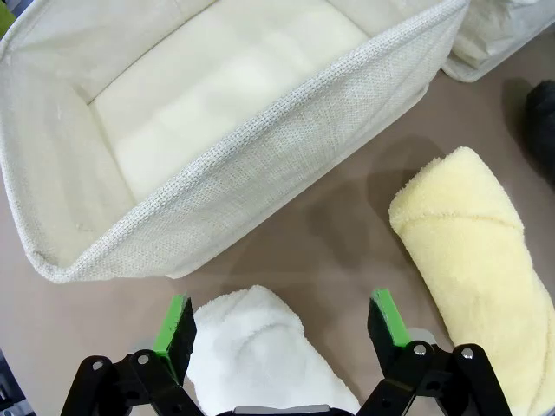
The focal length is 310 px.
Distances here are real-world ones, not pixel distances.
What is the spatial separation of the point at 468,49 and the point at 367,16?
92 mm

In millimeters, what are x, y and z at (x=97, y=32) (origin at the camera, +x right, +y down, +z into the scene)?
(-163, -165, 219)

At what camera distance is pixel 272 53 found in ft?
0.859

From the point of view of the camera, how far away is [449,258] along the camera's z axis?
16.7cm

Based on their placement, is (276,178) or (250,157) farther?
(276,178)

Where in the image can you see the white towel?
(252, 355)

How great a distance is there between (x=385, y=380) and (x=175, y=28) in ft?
1.108

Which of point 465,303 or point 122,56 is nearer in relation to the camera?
point 465,303

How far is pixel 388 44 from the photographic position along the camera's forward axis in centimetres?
11.1

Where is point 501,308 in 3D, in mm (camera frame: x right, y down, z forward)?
(139, 58, 153)

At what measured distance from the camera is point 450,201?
16.1cm

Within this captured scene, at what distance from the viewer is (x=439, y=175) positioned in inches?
6.53

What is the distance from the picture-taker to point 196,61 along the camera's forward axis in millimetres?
271

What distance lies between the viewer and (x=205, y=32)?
0.898 feet

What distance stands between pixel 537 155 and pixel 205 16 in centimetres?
34.8

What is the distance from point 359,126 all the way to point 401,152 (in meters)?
0.075

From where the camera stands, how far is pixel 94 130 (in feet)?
0.884

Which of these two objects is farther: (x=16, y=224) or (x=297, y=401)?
(x=297, y=401)
